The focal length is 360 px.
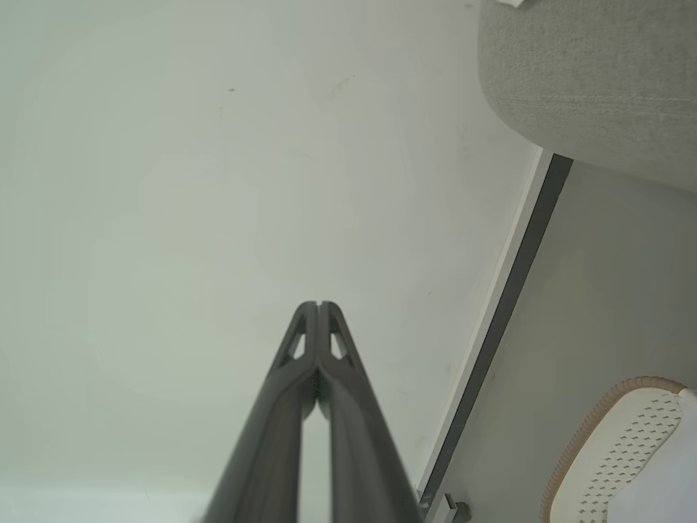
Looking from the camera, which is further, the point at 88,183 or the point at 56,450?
the point at 56,450

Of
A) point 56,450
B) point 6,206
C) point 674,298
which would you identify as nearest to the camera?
point 674,298

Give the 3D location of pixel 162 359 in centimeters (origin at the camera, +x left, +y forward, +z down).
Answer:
(40.6, 73.1, 21.1)

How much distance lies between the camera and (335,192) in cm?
63.6

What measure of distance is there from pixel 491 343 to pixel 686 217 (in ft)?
1.461

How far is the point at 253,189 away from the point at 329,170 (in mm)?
134

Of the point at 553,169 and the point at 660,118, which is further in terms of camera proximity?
the point at 553,169

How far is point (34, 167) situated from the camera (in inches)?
21.34

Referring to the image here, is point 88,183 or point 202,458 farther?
point 202,458

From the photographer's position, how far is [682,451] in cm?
39.6

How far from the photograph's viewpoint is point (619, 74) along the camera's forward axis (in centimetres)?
20.4

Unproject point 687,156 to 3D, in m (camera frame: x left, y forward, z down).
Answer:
(-0.181, 0.198, -0.056)

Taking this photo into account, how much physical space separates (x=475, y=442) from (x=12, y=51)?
3.894 ft

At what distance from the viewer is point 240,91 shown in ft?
1.801

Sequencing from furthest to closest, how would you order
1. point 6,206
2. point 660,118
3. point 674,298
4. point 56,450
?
point 56,450, point 6,206, point 674,298, point 660,118

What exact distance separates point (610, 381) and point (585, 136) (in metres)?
0.460

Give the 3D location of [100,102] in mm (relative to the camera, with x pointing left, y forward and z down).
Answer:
(379, 524, -245)

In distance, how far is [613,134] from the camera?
23.6 centimetres

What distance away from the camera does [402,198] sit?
0.658m

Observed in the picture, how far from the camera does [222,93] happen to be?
54.7 centimetres

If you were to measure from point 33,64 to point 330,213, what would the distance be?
50.0 centimetres

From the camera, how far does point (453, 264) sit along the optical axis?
2.398 ft

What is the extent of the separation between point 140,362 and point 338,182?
57.0 cm
